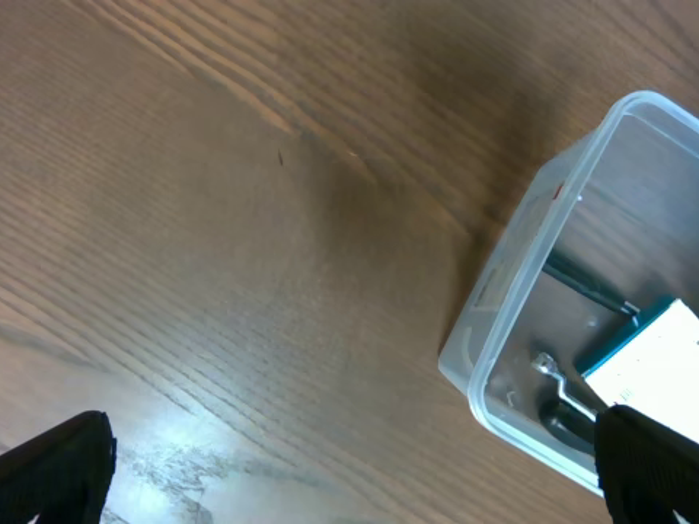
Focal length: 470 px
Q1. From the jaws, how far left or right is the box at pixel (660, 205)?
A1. 211 millimetres right.

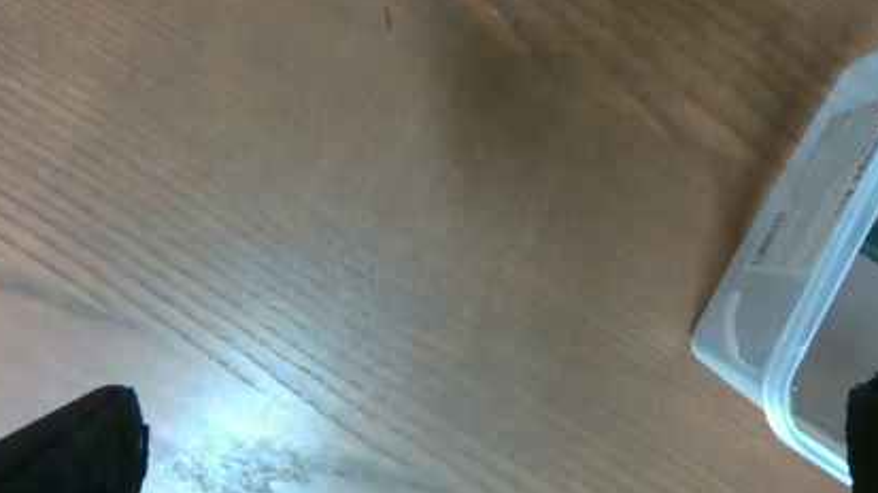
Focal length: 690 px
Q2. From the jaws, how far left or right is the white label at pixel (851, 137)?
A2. 131 millimetres right.

